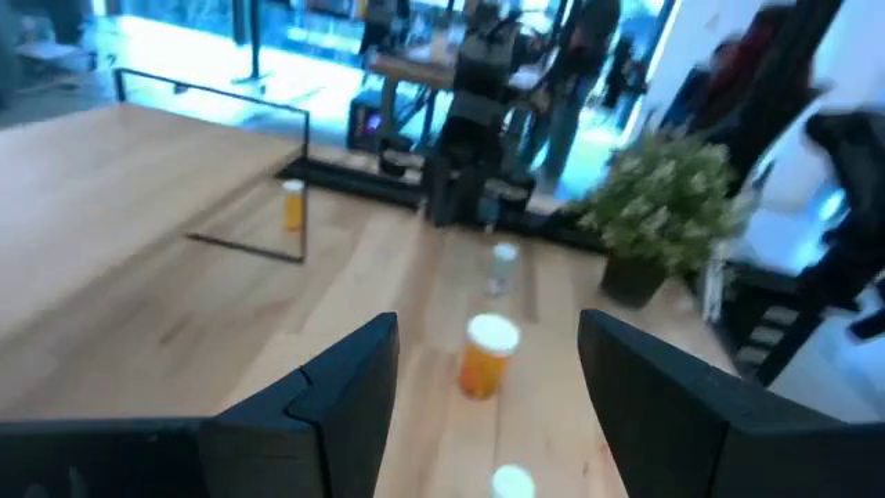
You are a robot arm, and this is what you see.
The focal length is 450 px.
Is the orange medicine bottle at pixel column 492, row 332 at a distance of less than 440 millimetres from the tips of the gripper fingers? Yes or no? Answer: Yes.
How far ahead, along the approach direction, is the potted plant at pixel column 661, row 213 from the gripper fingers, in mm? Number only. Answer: 366
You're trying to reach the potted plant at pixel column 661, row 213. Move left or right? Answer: right
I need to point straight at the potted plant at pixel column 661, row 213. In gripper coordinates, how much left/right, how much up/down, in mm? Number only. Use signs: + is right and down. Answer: (217, 67)
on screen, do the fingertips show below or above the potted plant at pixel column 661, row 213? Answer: Below.
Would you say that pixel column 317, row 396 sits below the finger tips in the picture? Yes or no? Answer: Yes.
